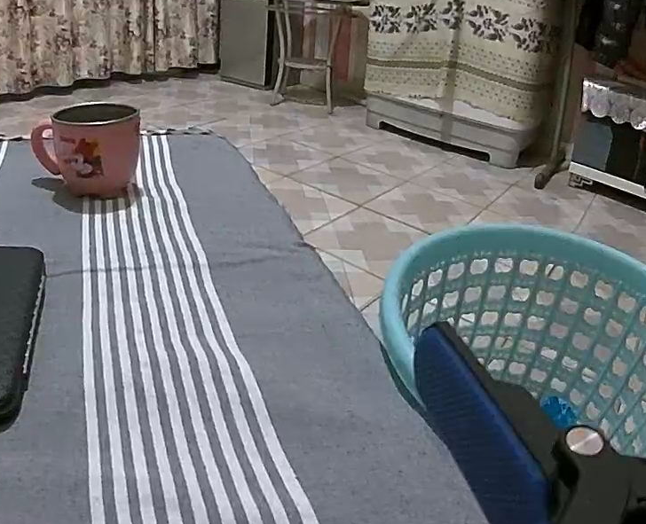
[request] The point at column 22, row 181 or the point at column 578, row 153, which one's closer? Reply in plain English.
[reply] Of the point at column 578, row 153 and the point at column 22, row 181, nearest the camera position is the point at column 22, row 181.
[request] Depth to the point at column 242, row 457, please. Reply in plain English.
[reply] Relative to the camera, the point at column 242, row 457 sits at a depth of 23.3 centimetres.
[request] Quick one: the point at column 445, row 153 nearer the lens than the point at column 589, row 394?
[reply] nope
[request] The point at column 392, row 492 or the point at column 328, row 175, farther from camera? Reply in plain English.
[reply] Given the point at column 392, row 492 and the point at column 328, row 175, the farther one from the lens is the point at column 328, row 175.
[request] What's the length of the vector from the point at column 392, row 492 to the point at column 328, row 175? Reply in plain English.
[reply] Straight-line distance, the point at column 392, row 492 to the point at column 328, row 175: 167.7 centimetres.
